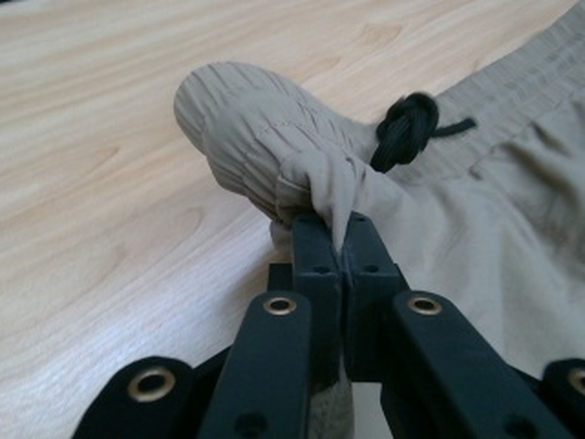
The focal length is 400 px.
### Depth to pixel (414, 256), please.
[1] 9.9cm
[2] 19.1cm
2

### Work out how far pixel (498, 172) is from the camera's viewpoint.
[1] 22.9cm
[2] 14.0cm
1

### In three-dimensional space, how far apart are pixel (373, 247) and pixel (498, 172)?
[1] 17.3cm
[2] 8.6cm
1

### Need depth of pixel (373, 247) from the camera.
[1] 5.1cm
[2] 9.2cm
2

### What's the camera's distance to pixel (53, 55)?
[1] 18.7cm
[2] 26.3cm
2

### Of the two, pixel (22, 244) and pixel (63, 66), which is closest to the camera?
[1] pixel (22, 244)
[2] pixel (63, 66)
1

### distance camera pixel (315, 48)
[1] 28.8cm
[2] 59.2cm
1

